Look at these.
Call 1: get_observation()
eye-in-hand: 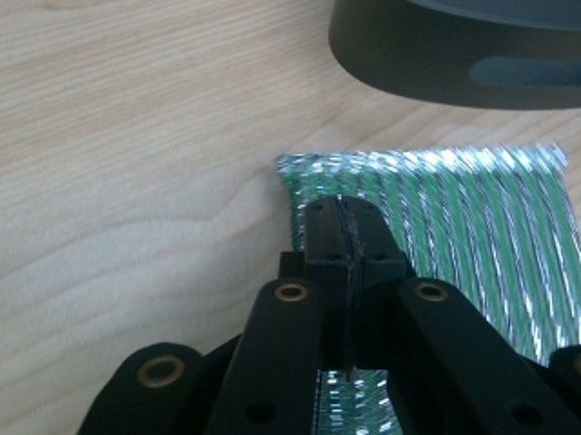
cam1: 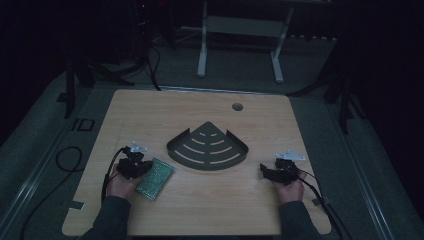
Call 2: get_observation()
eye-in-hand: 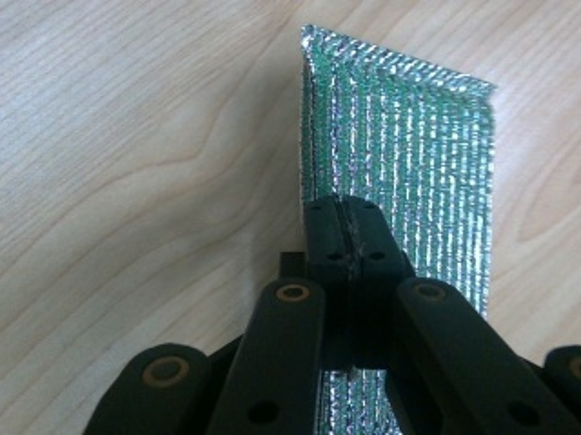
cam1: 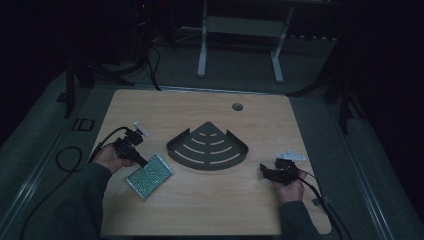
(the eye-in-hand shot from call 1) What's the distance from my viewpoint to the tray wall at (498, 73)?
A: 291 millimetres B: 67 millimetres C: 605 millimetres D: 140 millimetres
D
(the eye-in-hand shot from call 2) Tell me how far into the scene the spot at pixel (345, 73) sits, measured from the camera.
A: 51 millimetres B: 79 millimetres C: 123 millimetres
C
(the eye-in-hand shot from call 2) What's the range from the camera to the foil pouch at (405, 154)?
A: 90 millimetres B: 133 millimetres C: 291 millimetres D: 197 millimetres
B
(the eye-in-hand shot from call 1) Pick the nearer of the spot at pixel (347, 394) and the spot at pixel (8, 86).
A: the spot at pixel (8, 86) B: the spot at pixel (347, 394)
B
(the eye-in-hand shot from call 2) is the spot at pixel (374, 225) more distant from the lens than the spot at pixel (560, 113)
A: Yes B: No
B
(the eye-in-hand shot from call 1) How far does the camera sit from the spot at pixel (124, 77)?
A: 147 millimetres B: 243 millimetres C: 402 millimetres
A
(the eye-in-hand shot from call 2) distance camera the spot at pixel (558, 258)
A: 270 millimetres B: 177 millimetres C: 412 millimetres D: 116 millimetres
B
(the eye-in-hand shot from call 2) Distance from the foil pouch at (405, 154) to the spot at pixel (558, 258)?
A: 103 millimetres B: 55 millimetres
A
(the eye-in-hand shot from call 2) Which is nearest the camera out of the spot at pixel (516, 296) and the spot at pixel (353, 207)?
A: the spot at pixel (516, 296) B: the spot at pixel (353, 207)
B
